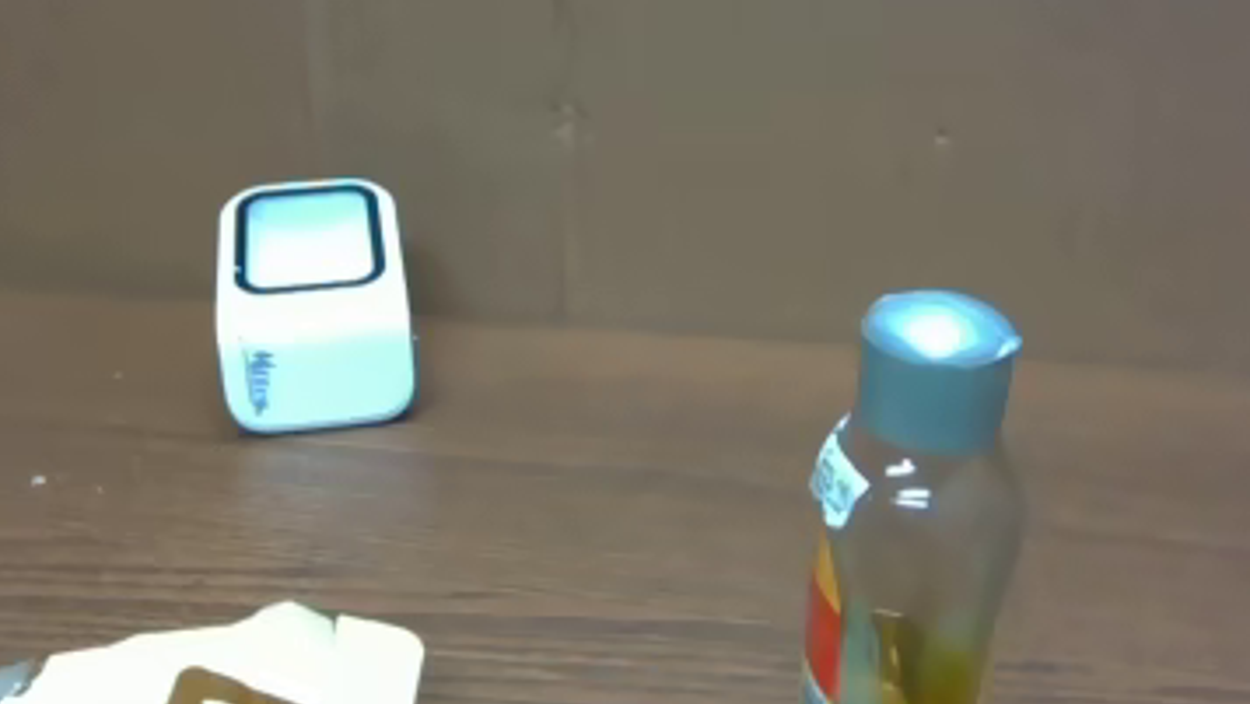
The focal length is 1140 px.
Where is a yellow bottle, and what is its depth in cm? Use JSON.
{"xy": [915, 488], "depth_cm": 23.9}
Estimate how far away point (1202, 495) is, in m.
0.47
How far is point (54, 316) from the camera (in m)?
0.69
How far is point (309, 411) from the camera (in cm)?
53.9
